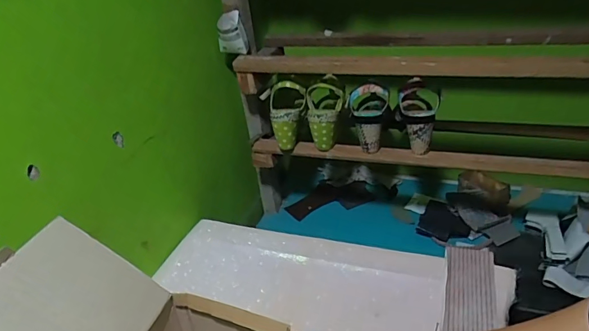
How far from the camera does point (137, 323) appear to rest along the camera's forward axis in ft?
1.89

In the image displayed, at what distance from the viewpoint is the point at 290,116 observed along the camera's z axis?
2.959 feet

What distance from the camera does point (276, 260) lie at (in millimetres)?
805

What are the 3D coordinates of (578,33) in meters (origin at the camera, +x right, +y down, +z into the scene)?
(0.554, -0.257, 0.823)

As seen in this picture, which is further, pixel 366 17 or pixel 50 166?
pixel 366 17

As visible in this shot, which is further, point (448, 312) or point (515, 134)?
point (515, 134)

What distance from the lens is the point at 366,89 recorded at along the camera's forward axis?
856mm

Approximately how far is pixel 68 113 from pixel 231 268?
38.4 cm

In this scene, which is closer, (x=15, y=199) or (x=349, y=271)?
(x=15, y=199)

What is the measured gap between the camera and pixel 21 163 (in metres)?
0.56

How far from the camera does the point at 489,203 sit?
1061mm

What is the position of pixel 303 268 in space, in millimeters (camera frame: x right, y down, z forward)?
(17, 187, 780)

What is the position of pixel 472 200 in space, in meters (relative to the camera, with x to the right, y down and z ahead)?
(0.448, 0.089, 1.060)

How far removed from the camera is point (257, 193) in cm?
114.2

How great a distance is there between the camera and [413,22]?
959 millimetres

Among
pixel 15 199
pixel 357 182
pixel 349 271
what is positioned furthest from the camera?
pixel 357 182

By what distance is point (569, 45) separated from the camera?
2.640ft

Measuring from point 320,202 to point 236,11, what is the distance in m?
0.55

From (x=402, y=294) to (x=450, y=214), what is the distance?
406 mm

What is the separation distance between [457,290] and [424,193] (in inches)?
19.72

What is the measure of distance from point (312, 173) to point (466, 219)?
47.8 centimetres

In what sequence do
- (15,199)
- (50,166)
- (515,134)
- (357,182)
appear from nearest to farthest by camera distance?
(15,199) < (50,166) < (515,134) < (357,182)

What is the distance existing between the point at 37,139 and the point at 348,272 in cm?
52.1
